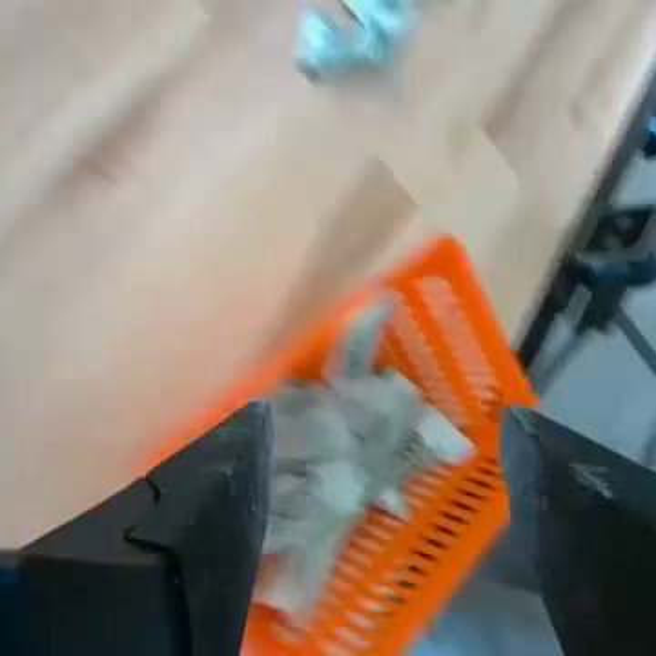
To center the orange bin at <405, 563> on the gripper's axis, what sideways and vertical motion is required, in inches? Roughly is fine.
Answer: right 1 in / down 5 in
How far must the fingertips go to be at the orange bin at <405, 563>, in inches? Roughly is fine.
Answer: 6 in
